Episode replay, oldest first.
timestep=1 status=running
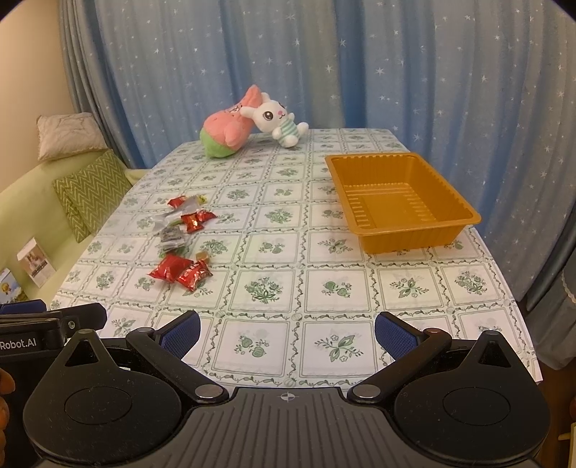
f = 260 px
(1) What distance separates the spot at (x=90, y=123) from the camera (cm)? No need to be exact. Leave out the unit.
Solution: 113
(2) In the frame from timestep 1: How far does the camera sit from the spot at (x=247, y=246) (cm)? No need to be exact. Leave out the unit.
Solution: 43
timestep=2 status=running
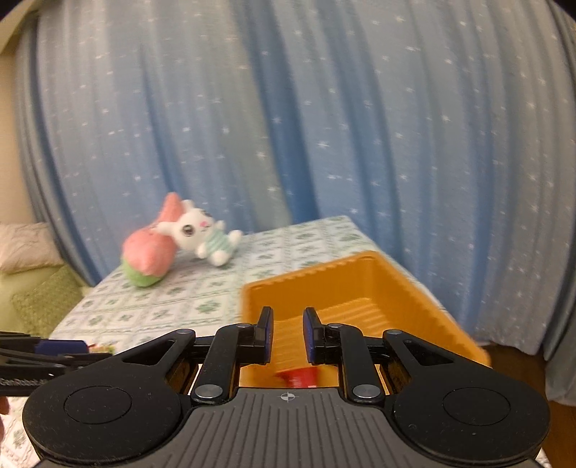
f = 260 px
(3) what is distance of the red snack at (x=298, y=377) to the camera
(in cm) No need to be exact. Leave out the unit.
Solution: 25
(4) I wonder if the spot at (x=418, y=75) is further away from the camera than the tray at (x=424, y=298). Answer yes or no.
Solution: yes
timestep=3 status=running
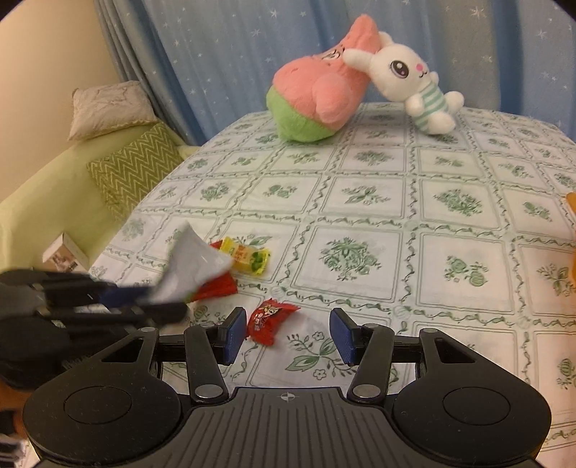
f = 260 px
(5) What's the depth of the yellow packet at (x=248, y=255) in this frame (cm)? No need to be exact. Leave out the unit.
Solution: 23
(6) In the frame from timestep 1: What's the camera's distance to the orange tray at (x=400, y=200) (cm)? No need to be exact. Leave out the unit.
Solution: 49
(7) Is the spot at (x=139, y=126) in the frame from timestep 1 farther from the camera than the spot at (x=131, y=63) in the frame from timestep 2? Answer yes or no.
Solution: yes
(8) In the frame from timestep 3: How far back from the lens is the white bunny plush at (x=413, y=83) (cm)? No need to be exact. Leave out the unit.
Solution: 29
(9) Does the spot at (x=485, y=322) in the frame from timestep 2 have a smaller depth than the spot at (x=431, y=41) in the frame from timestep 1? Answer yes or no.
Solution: no
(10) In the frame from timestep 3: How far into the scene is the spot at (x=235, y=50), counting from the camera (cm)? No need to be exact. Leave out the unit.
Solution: 71
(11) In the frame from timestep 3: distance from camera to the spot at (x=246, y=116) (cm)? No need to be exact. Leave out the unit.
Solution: 62
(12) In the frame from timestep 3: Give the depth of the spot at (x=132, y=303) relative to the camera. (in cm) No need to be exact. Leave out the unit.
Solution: 15
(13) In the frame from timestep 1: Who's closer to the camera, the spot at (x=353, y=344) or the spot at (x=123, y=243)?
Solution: spot at (x=353, y=344)
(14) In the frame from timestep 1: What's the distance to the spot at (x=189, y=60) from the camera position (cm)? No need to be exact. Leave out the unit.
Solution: 88
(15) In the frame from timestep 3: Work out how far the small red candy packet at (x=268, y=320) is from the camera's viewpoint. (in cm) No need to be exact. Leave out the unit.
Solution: 19
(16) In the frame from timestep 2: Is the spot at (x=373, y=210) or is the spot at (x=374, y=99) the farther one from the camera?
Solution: spot at (x=373, y=210)
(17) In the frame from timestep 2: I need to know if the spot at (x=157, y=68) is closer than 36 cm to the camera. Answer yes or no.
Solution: no
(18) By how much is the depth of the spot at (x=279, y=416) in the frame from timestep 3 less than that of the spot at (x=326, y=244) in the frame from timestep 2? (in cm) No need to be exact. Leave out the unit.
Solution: 56
